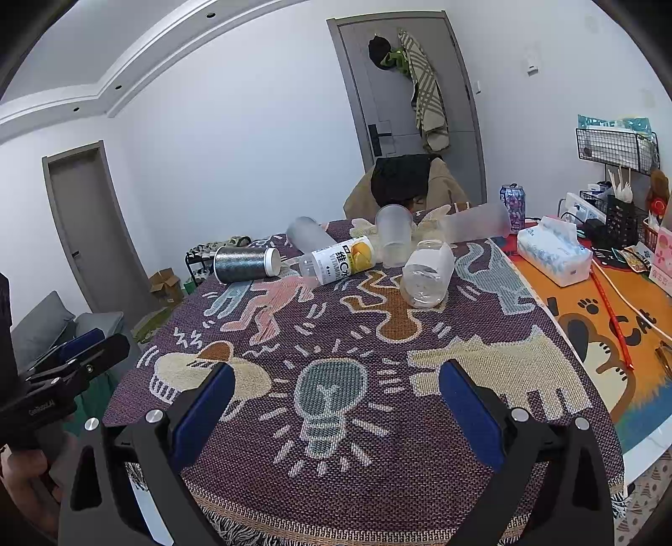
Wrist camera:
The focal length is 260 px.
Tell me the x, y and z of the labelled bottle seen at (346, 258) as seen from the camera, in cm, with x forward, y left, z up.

[44.1, -1.9, 5.0]

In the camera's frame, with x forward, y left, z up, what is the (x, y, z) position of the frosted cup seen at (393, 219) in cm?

[51.8, -12.0, 14.4]

